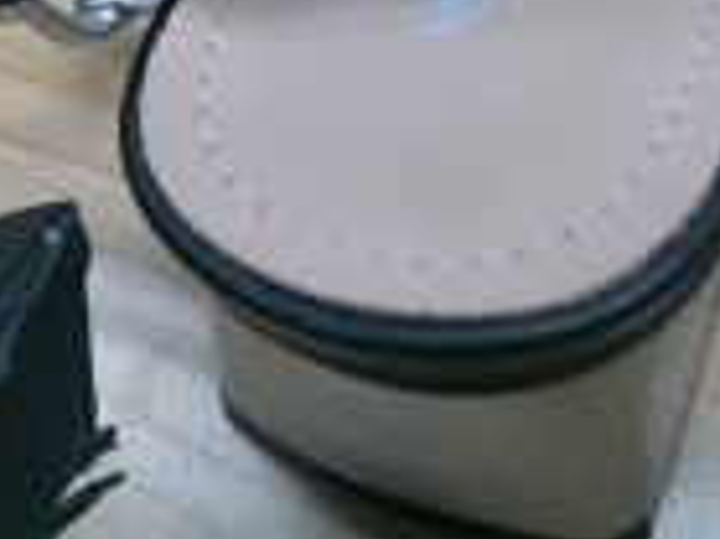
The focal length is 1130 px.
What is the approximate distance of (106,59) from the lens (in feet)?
0.536

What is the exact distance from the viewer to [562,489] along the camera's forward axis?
0.356ft

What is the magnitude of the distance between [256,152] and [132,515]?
0.191 feet

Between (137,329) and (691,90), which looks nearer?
(691,90)

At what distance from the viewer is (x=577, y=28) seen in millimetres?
89

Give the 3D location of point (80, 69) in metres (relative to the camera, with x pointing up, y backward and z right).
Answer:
(0.029, -0.163, -0.041)

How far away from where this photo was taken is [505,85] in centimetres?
8.7

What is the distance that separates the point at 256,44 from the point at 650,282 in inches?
1.50

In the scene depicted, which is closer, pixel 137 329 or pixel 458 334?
pixel 458 334

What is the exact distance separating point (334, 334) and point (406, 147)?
1.6 cm

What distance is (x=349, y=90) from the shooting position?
8.9cm

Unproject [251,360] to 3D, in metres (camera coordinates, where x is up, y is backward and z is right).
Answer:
(-0.009, -0.116, -0.011)

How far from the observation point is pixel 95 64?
0.535 ft

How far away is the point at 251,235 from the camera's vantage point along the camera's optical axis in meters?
0.083

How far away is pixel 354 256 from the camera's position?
0.081 metres

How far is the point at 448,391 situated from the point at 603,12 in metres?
0.033

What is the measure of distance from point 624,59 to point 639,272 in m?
0.019

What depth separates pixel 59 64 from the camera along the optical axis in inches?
6.46

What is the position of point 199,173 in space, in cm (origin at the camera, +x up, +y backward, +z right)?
(0.7, -8.7, -1.2)
